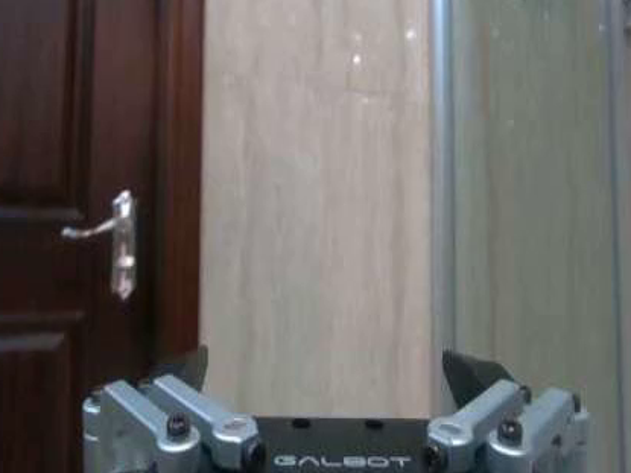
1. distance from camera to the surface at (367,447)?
It's about 130 millimetres away.
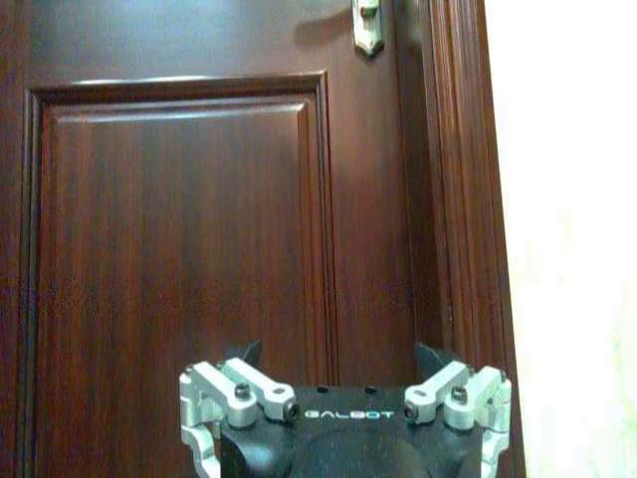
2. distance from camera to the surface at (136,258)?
It's about 452 millimetres away.
